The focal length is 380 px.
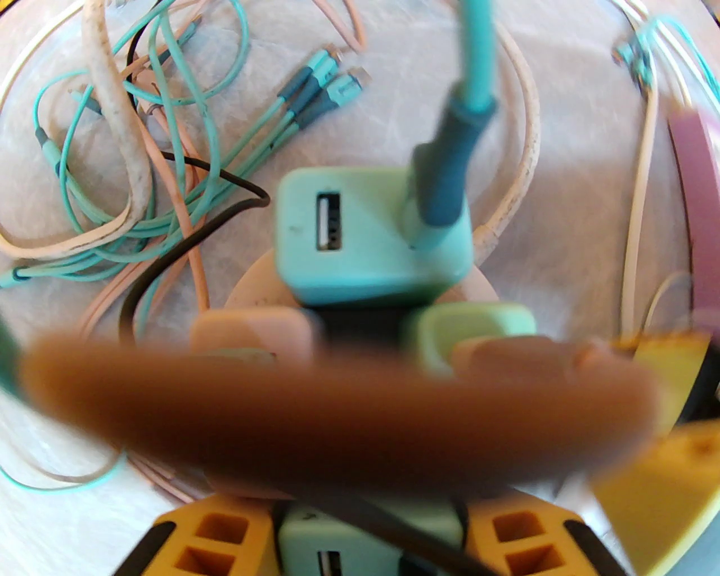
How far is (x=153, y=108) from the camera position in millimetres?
137

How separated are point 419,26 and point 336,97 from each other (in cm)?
6.6

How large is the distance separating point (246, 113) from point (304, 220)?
0.340 feet

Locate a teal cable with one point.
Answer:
[478, 67]

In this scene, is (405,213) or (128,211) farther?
(128,211)

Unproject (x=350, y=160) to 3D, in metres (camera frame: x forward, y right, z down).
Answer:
(0.146, -0.004, -0.057)

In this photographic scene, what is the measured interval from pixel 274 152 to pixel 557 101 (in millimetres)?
144

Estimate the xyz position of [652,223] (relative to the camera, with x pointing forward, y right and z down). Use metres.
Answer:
(0.158, 0.165, -0.044)

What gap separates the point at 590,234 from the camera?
15.4 cm

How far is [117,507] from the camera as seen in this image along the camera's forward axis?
141mm

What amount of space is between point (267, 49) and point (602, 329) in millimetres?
210

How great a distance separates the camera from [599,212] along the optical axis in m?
0.15

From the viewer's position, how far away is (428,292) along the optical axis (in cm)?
8.1

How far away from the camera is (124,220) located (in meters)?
0.13

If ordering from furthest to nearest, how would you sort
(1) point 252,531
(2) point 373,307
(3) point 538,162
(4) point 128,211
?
1. (3) point 538,162
2. (4) point 128,211
3. (2) point 373,307
4. (1) point 252,531

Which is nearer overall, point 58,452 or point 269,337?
point 269,337

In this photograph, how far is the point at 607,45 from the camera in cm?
15.6

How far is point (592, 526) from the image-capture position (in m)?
0.16

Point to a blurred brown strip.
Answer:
(338,410)
